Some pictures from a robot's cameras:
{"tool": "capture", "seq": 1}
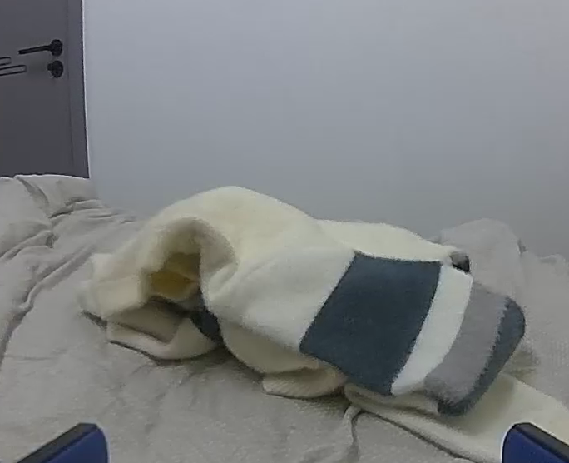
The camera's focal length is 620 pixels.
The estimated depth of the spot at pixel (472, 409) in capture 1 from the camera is 0.445 m.
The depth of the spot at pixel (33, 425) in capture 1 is 0.495 m.
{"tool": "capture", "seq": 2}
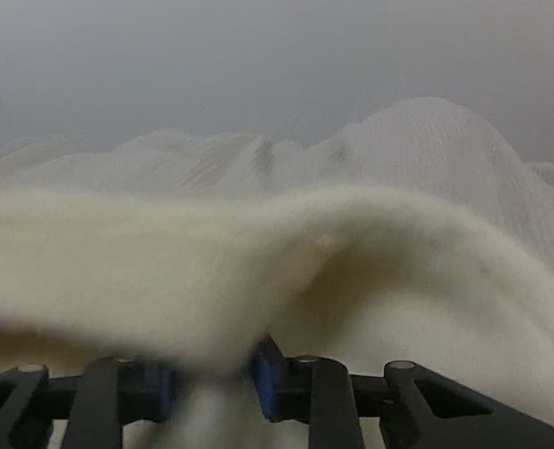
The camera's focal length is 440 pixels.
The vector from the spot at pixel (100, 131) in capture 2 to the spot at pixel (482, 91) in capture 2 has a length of 0.877 m.
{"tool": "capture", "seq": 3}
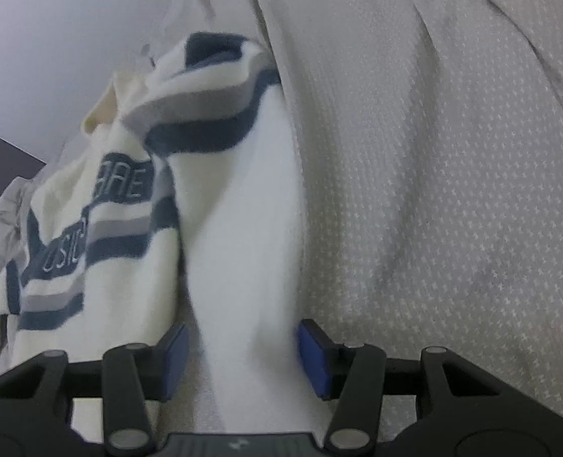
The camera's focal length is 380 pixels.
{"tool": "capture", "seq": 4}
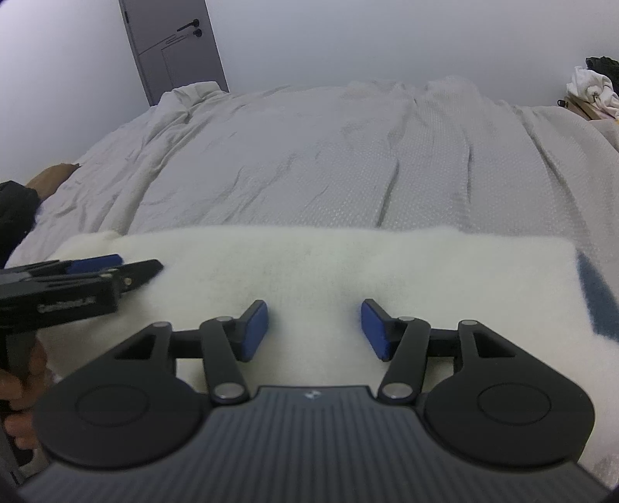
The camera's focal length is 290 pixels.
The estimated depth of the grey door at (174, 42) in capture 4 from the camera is 1.278 m.
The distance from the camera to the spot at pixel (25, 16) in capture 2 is 0.903 m.
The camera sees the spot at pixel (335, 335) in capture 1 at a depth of 0.508 m.
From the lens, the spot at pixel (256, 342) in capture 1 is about 0.553 m away.
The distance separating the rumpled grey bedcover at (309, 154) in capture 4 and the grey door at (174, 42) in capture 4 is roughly 1.663 m.
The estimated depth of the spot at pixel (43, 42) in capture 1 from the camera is 1.860 m.
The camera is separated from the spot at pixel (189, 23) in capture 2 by 0.828 m.
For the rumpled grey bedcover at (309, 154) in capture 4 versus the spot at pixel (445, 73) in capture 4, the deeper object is the spot at pixel (445, 73) in capture 4.
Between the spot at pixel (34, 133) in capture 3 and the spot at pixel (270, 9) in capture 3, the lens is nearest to the spot at pixel (270, 9) in capture 3.
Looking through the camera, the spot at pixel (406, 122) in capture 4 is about 0.405 m away.
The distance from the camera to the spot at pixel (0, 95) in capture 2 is 1.059 m.
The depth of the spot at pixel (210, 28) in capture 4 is 1.150 m.
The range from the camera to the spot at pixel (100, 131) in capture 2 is 1.024 m.
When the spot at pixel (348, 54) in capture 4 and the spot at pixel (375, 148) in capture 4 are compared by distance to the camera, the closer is the spot at pixel (375, 148) in capture 4.
